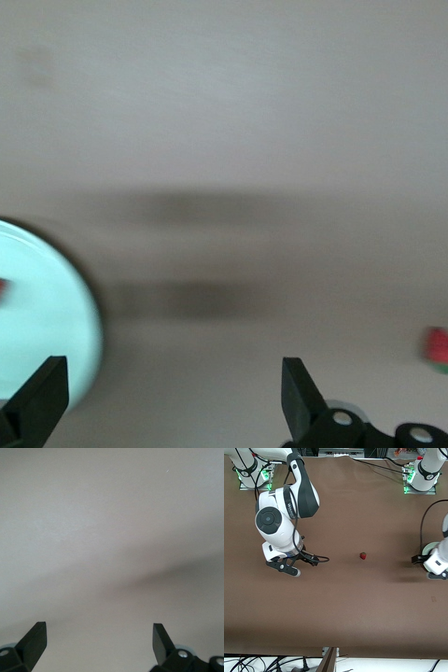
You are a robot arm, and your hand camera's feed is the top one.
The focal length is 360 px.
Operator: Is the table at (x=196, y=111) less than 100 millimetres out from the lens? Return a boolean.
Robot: false
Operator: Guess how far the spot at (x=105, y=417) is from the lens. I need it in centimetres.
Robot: 33.7 centimetres
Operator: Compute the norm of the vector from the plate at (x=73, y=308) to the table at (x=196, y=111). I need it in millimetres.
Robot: 192 millimetres
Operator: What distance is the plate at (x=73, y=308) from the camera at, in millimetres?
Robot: 298 millimetres
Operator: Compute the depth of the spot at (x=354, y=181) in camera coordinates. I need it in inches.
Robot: 12.0 inches
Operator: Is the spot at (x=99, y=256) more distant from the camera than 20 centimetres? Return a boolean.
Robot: true
